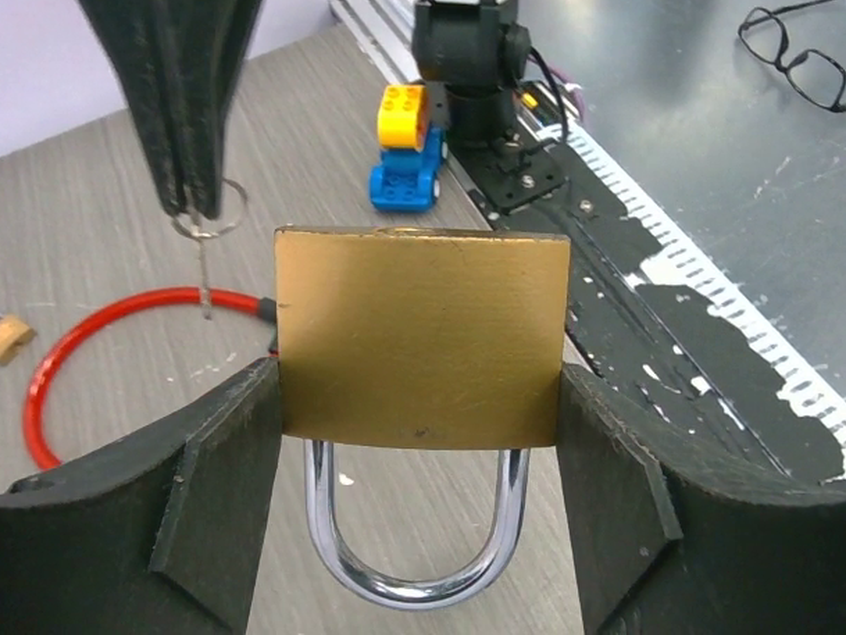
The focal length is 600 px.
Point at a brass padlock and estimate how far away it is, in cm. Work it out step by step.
Position in the image: (424, 309)
Opposite edges: (279, 334), (563, 342)
Size in pixels = √((563 - 279)² + (342 - 334)²) = 284 px
Physical size ≈ 6.4 cm
Distance = focal length × physical size / size in pixels = 600 × 6.4 / 284 = 13.5 cm
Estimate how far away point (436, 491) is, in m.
0.403
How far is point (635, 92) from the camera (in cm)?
57.9
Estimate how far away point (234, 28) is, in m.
0.151
